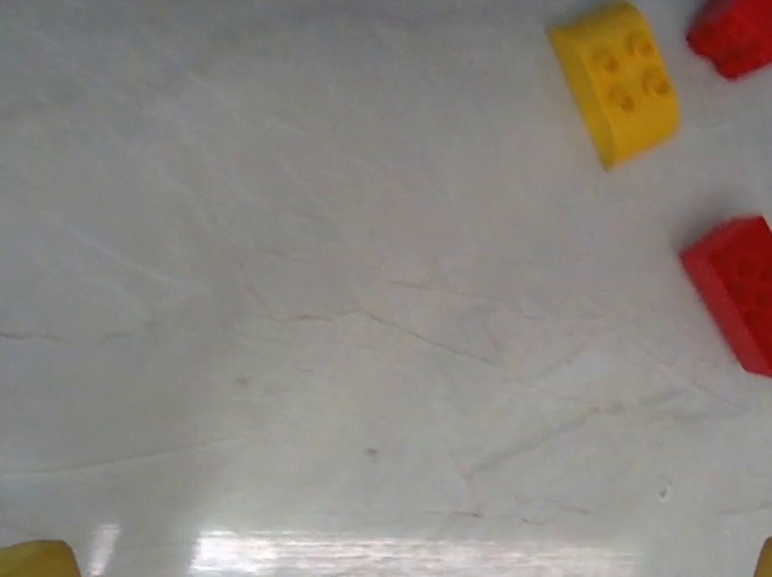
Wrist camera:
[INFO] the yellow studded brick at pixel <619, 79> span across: 0.036 metres
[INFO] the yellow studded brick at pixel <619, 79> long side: 0.060 metres
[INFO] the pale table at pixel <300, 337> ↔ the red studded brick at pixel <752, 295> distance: 0.189 metres
